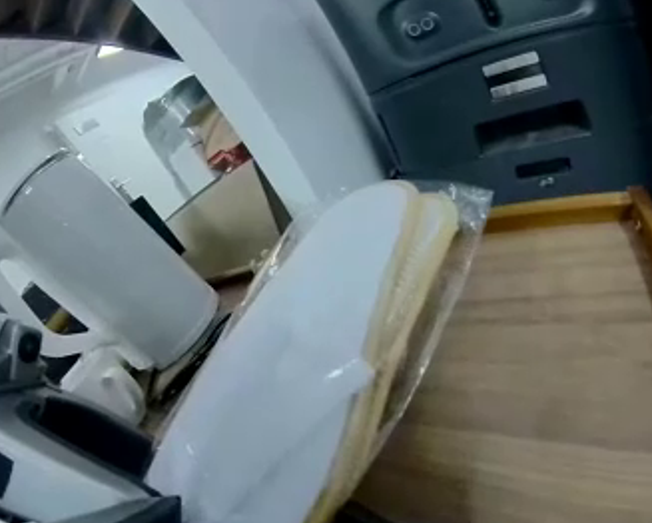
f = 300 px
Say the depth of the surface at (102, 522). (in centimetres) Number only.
4.0
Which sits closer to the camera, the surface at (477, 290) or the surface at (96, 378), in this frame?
surface at (477, 290)
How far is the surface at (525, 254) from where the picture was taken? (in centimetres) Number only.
17.1
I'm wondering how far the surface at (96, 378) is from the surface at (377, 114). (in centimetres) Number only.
67.5
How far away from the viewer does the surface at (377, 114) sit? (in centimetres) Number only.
65.0
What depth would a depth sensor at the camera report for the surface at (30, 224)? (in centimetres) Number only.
21.8
